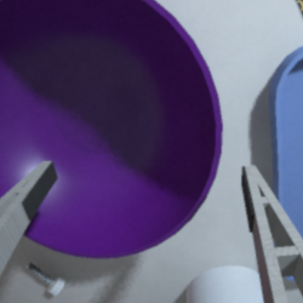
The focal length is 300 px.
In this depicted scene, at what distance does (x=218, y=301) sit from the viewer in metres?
0.194

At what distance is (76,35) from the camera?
0.524 ft

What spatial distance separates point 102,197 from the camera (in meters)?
0.189

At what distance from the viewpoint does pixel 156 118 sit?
17.7 cm

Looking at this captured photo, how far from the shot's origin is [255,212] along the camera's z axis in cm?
9.2

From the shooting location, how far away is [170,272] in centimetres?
23.3
